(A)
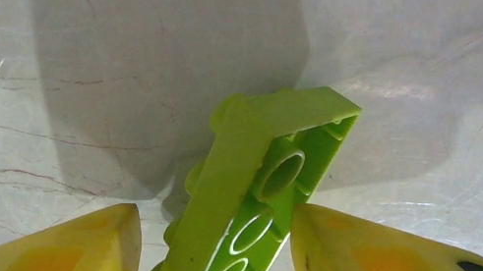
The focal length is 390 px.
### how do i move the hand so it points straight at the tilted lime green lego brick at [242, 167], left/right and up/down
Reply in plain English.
Move the gripper 0.5 centimetres right and 2.9 centimetres up.

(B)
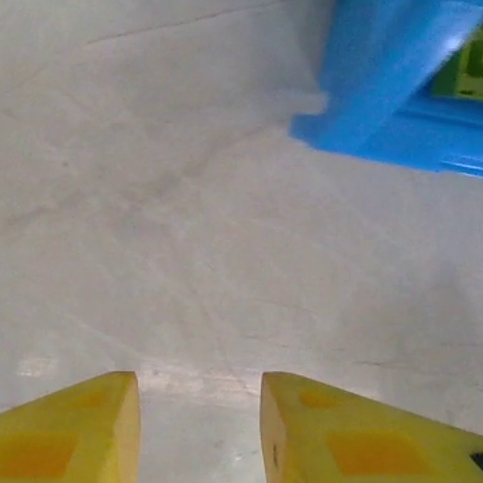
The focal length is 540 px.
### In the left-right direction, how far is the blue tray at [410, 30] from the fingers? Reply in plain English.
That's 4.3 centimetres right.

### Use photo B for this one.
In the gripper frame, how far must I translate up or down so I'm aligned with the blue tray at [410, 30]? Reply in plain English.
The blue tray at [410, 30] is 5.5 centimetres up.

